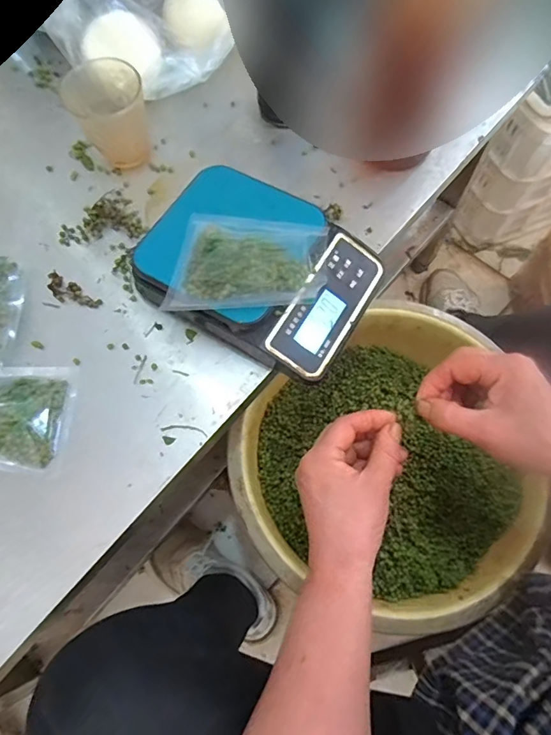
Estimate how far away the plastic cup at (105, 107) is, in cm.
52.2
